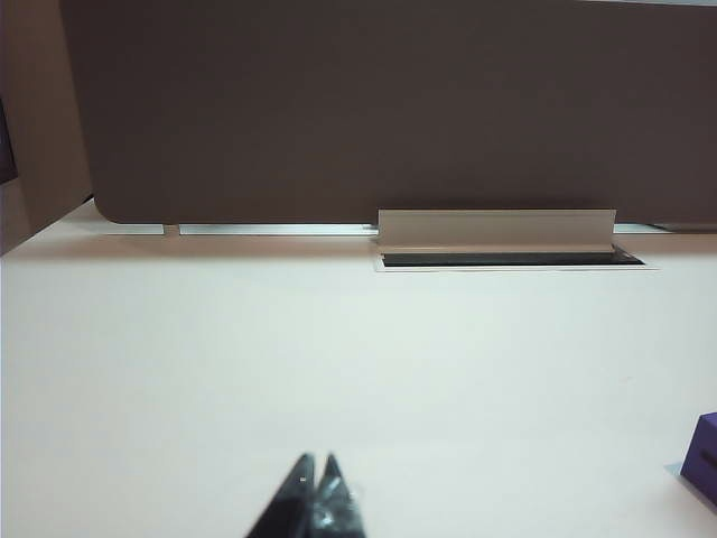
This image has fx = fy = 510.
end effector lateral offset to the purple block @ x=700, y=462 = right by 22.6 cm
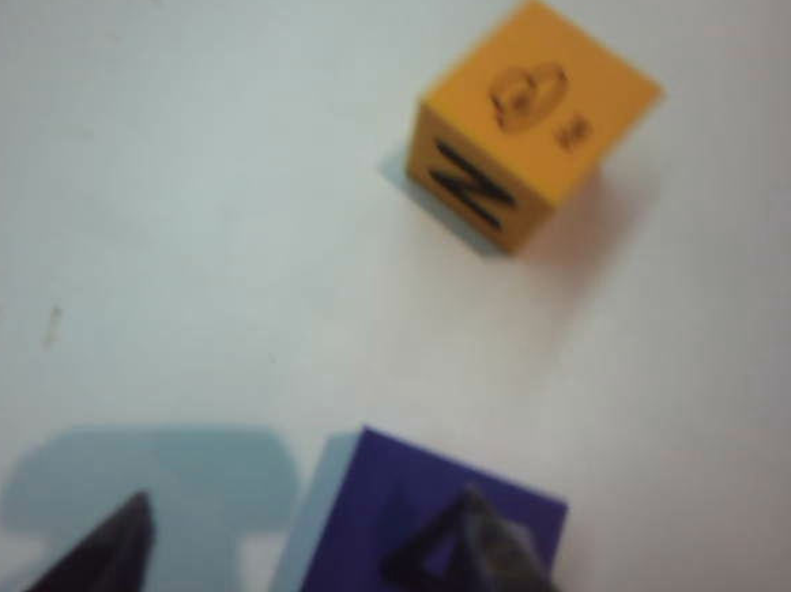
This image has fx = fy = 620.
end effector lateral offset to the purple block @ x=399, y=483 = right by 1.6 cm
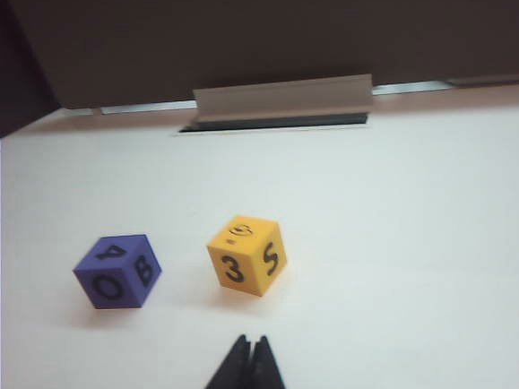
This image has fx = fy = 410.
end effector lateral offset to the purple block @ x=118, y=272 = left by 15.1 cm
